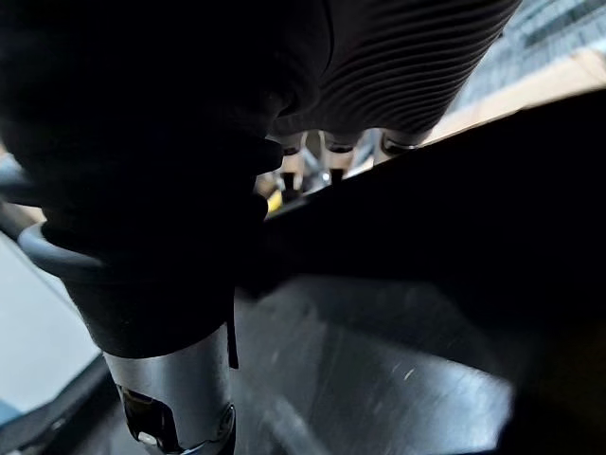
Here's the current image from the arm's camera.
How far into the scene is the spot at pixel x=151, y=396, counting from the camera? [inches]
3.0 in
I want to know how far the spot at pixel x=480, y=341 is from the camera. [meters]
0.121 m
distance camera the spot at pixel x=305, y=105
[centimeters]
8.2 cm
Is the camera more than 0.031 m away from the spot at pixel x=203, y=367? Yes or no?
yes
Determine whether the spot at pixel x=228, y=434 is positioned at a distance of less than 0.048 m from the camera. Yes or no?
no
